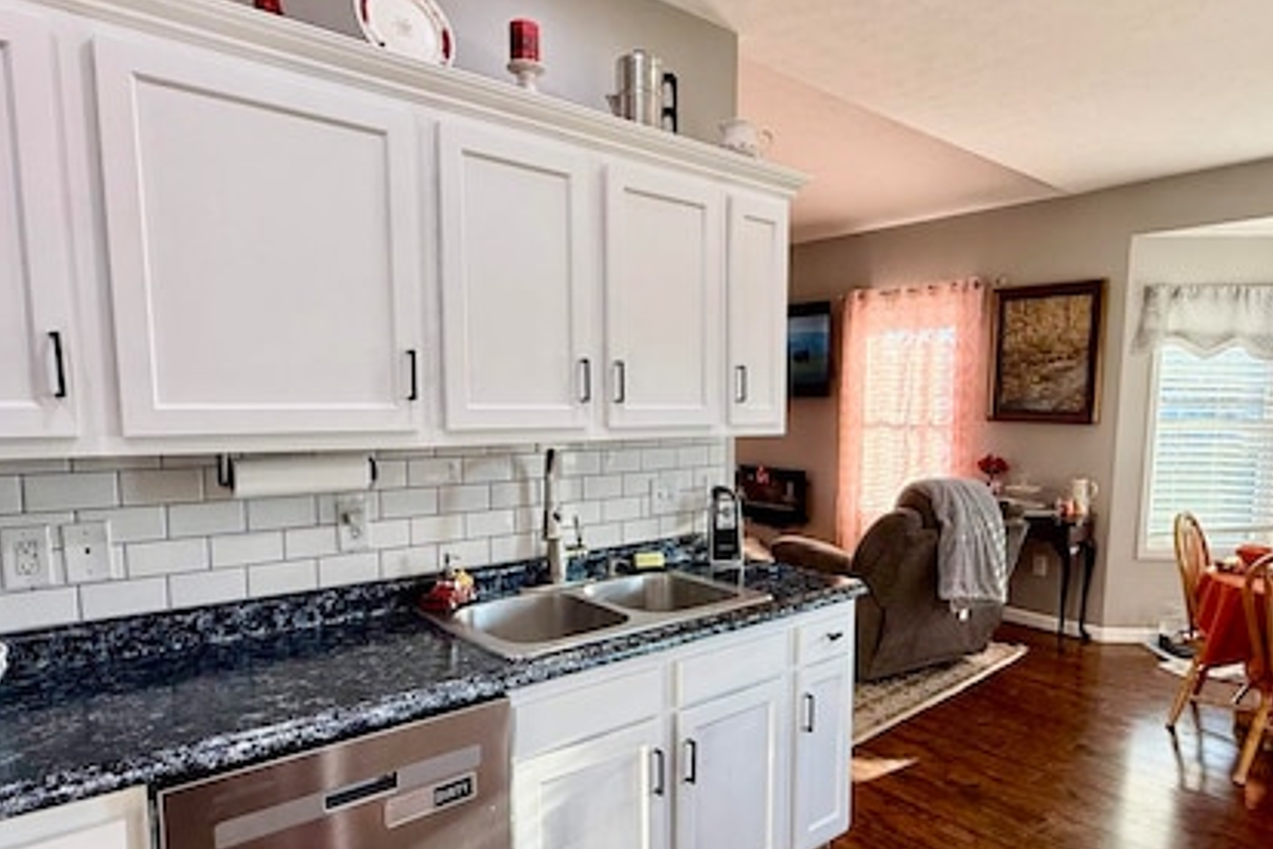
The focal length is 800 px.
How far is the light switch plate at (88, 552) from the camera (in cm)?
166.1
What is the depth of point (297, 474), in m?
1.840
